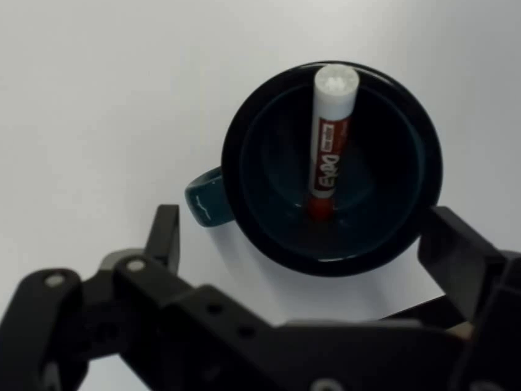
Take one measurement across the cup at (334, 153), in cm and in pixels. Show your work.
Real size ≈ 10.5 cm
Endpoints: (274, 260), (381, 72)
Size in the image = √((381 - 274)² + (260 - 72)²) = 216 px
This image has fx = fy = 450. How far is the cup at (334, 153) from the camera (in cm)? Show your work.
Distance from the camera = focal length · real size / size in the image = 450 · 10.5 / 216 = 21.9 cm
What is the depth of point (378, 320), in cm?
30.8
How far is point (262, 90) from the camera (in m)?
0.213
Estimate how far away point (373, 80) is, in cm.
20.3
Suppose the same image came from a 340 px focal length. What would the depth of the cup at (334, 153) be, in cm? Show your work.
Distance from the camera = focal length · real size / size in the image = 340 · 10.5 / 216 = 16.5 cm
